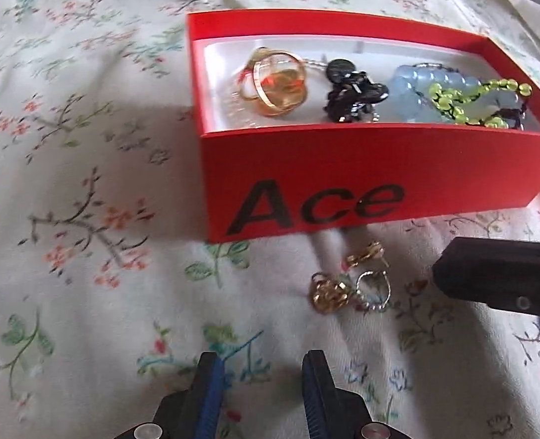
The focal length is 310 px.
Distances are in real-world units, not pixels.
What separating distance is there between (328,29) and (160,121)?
100mm

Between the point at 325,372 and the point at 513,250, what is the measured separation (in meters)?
0.076

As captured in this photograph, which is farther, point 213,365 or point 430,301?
point 430,301

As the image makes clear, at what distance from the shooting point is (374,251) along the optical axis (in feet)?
0.500

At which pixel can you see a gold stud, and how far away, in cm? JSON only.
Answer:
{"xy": [366, 254], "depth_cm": 15.2}

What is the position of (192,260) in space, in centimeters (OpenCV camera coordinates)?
(-3.0, 1.6, 14.0)

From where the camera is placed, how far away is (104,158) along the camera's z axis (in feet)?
0.526

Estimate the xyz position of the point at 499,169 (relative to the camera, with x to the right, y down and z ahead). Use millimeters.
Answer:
(103, -25, 141)

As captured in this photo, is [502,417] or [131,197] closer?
[502,417]

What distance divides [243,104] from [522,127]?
14.3cm

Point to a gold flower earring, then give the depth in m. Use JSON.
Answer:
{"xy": [326, 296], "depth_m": 0.140}

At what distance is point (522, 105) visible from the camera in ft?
0.471

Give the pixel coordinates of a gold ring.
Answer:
(276,82)

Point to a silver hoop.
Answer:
(373, 288)

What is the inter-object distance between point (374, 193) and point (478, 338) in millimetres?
73

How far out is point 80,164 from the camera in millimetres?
156

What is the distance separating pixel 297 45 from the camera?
0.171 m

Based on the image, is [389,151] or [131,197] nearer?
[389,151]

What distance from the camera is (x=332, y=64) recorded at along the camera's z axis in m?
0.135

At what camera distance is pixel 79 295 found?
0.121 metres

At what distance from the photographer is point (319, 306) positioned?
13.7cm
